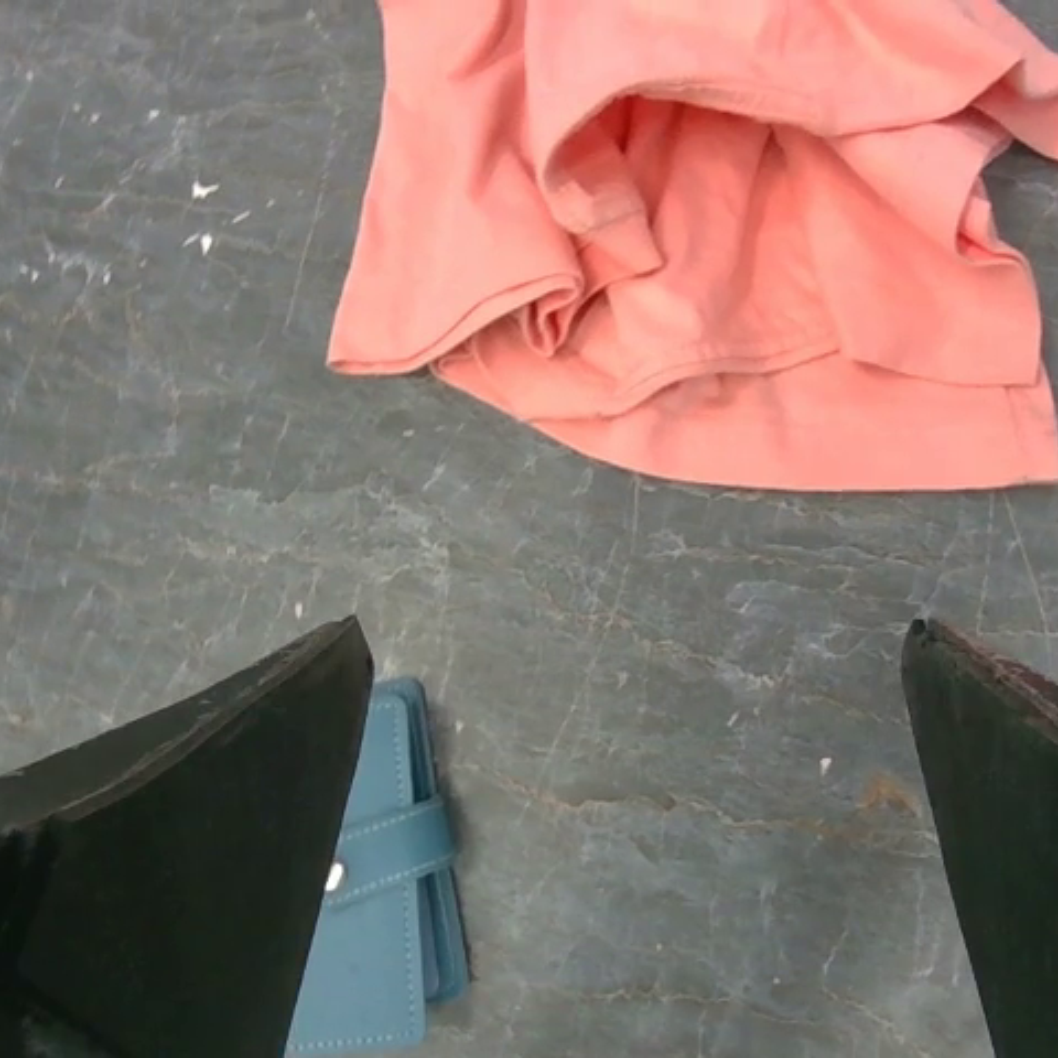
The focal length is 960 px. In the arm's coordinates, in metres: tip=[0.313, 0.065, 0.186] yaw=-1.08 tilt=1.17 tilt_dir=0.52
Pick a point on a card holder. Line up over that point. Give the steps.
Card holder: pixel (384, 968)
Spot straight below the gripper: (675, 729)
Error right in the picture ≈ -0.087 m
Error up in the picture ≈ -0.072 m
Picture right, in the arm's axes = (cos(yaw), sin(yaw)) = (cos(-1.08), sin(-1.08)) = (0.471, -0.882)
Picture up, in the arm's axes = (-sin(yaw), cos(yaw)) = (0.882, 0.471)
Move = error right * picture right + error up * picture up = -0.087 * (0.471, -0.882) + (-0.072) * (0.882, 0.471) = (-0.104, 0.043) m
Goal = tip + move = (0.313, 0.065) + (-0.104, 0.043) = (0.209, 0.108) m
Length of the move = sqrt((-0.104)^2 + 0.043^2) = 0.113 m
Lined up before the move (within 0.02 m)? 0.113 >= 0.02, so no
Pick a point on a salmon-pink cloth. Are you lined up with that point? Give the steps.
Salmon-pink cloth: pixel (684, 254)
Spot straight below the gripper: (675, 729)
Error right in the picture ≈ 0.006 m
Error up in the picture ≈ 0.156 m
Picture right, in the arm's axes = (cos(yaw), sin(yaw)) = (cos(-1.08), sin(-1.08)) = (0.471, -0.882)
Picture up, in the arm's axes = (-sin(yaw), cos(yaw)) = (0.882, 0.471)
Move = error right * picture right + error up * picture up = 0.006 * (0.471, -0.882) + 0.156 * (0.882, 0.471) = (0.140, 0.068) m
Goal = tip + move = (0.313, 0.065) + (0.140, 0.068) = (0.453, 0.133) m
Length of the move = sqrt(0.140^2 + 0.068^2) = 0.156 m
Lined up (within 0.02 m)? 0.156 >= 0.02, so no
